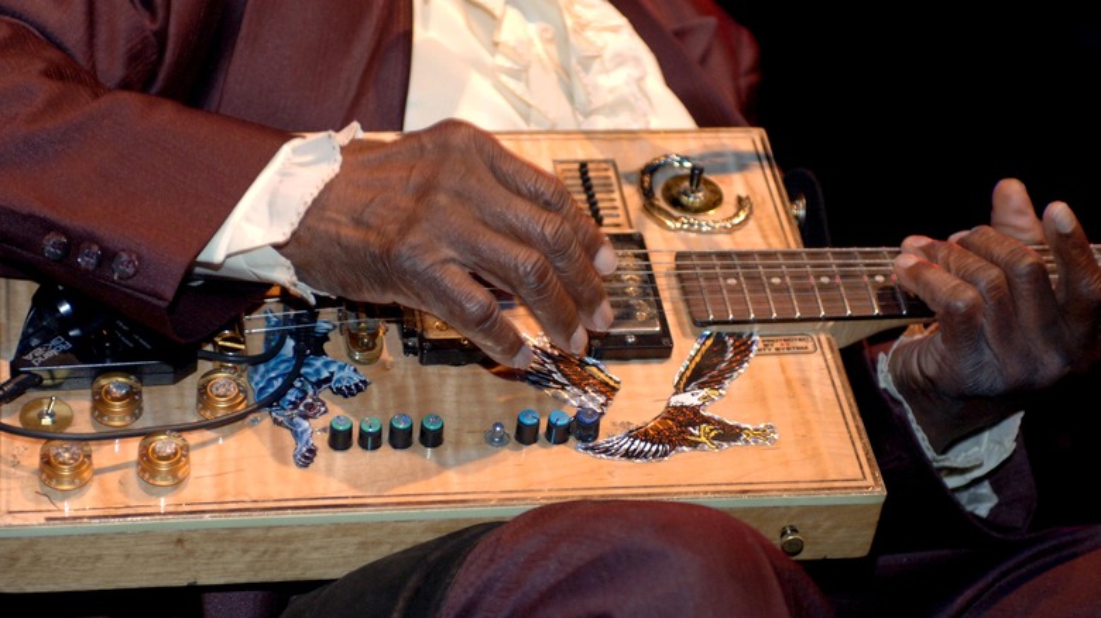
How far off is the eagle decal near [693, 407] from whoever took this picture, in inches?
approx. 46.0 in
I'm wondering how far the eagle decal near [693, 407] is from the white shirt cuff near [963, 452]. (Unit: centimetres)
approx. 22.0 cm
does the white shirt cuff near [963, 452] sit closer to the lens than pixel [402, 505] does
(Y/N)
N
